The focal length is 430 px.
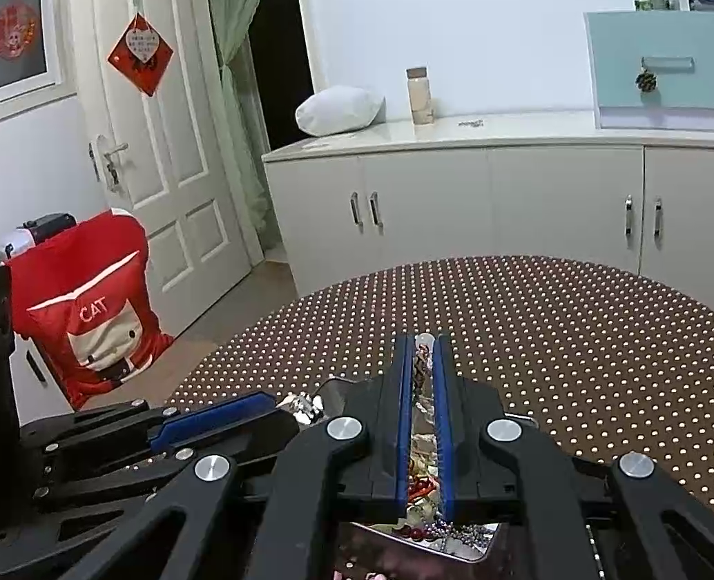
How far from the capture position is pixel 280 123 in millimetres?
2356

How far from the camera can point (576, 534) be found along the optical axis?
5.0 cm

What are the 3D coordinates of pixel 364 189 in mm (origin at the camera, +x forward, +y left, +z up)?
(1177, -18, 281)

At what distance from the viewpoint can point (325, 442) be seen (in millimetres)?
79

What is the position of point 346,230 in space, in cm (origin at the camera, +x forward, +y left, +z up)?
(128.7, 3.3, 18.0)

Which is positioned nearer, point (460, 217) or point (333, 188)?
point (460, 217)

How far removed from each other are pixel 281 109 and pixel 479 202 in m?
1.704

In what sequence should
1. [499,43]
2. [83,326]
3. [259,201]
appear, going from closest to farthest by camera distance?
[83,326] < [499,43] < [259,201]

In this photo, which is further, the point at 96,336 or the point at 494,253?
the point at 494,253

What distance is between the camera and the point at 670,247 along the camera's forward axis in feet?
2.555

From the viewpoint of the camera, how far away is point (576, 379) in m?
0.305

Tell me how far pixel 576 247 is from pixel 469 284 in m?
0.593

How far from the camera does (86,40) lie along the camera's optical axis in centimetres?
129.8

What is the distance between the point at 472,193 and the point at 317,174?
1.581 ft

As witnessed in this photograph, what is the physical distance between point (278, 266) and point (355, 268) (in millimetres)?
1206

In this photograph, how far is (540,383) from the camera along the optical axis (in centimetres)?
31.4

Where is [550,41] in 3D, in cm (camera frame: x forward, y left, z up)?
(105.9, -58.2, 76.6)

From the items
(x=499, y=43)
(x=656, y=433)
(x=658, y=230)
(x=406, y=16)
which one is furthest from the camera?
(x=406, y=16)

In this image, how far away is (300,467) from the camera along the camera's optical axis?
7.2 cm

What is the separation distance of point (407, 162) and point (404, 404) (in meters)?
1.039

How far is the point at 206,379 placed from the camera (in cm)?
42.0

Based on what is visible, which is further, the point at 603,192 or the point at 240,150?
the point at 240,150

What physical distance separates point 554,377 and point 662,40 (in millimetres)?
855
